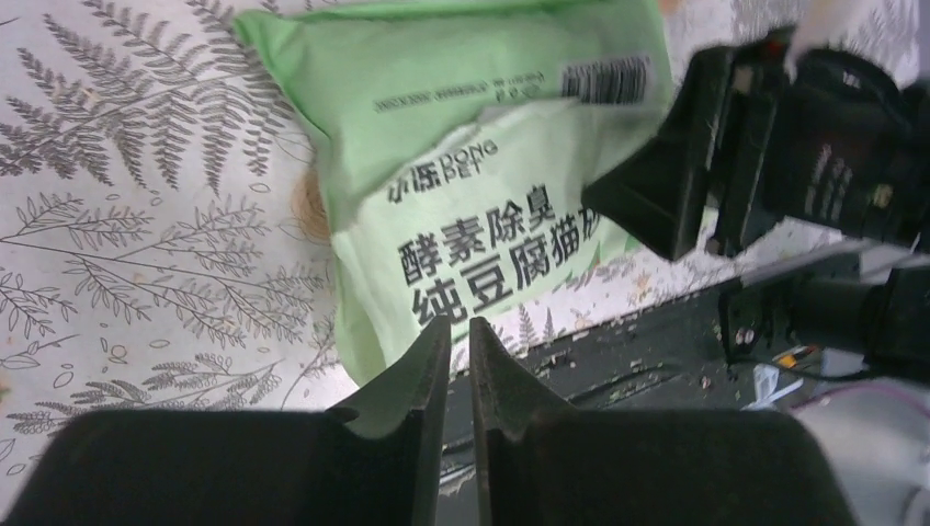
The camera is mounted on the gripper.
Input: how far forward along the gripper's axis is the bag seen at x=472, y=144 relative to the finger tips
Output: I'd say 4.9 inches.
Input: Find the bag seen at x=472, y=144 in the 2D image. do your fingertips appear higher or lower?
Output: In the 2D image, the fingertips appear lower than the bag seen at x=472, y=144.
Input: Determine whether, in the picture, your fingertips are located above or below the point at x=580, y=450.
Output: The fingertips appear above the point at x=580, y=450 in the picture.
